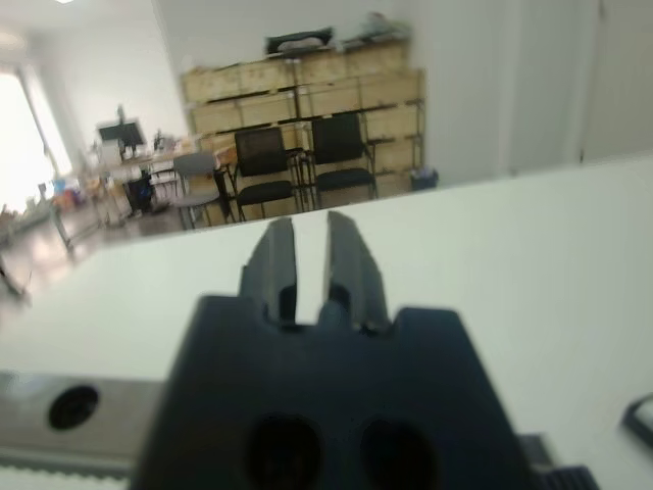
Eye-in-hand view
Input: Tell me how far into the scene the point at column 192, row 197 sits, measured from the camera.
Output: 7.7 ft
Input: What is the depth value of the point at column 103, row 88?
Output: 11.8 ft
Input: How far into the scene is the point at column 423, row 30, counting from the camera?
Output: 8.1 ft
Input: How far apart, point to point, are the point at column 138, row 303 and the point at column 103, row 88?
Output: 14.3 ft
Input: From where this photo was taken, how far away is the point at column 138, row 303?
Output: 1.4 ft
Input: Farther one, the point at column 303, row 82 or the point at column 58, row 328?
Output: The point at column 303, row 82
